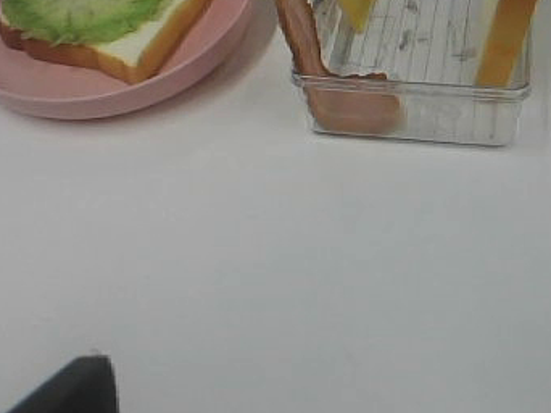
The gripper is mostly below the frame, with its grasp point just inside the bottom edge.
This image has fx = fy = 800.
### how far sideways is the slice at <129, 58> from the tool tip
Left by 12.5 cm.

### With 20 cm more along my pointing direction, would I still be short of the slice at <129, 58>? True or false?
True.

